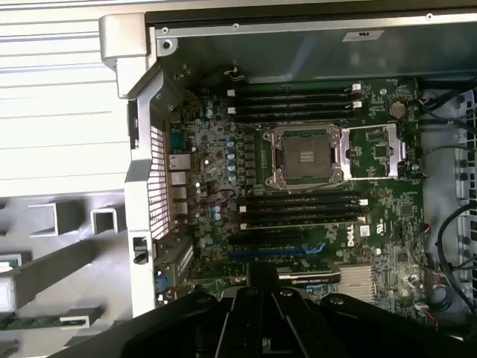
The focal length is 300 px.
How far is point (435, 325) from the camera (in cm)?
36.1
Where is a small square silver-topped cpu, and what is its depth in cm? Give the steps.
Position in the image: (307, 154)
Opposite edges: (283, 157), (330, 156)
Apparent size = sqrt((330 - 283)^2 + (157 - 156)^2) = 47 px
Real size: about 5.6 cm
Depth = focal length * real size / apparent size = 300 * 5.6 / 47 = 35.7 cm
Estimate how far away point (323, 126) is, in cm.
35.4
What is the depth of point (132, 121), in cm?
22.2
